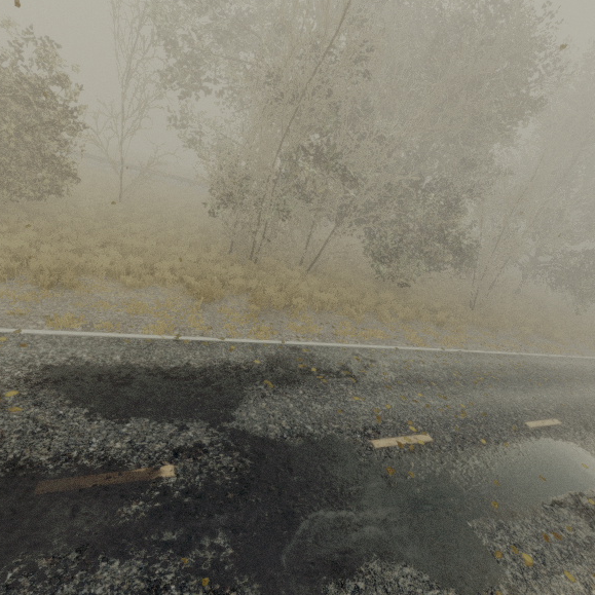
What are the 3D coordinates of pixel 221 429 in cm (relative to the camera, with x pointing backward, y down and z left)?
(-533, 216, 125)

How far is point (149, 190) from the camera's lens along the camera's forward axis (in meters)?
22.2

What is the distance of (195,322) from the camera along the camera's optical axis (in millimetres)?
8795

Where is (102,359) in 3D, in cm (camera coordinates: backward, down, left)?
(-614, 116, 366)

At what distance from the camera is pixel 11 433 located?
4285 mm

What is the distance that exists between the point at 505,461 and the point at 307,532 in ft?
15.8

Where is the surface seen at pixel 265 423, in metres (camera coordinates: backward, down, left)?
(-5.72, 2.23, 0.56)

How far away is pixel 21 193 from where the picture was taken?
1161 cm

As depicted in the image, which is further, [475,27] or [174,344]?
[475,27]

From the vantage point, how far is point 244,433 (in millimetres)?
5387

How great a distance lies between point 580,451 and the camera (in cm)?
781

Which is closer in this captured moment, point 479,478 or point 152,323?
point 479,478

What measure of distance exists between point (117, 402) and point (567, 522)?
7963 mm

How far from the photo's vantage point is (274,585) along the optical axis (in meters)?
3.56

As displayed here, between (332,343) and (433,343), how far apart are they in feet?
16.1

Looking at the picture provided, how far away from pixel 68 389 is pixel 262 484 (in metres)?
3.42

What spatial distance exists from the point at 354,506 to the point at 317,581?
1.19 m

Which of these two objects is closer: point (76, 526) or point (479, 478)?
point (76, 526)

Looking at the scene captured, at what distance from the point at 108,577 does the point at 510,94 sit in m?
20.0

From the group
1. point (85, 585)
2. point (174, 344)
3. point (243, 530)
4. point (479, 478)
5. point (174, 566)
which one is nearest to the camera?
point (85, 585)

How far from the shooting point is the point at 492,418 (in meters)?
8.03

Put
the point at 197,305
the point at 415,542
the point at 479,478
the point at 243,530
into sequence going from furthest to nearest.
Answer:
the point at 197,305 → the point at 479,478 → the point at 415,542 → the point at 243,530

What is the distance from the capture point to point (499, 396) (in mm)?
9290
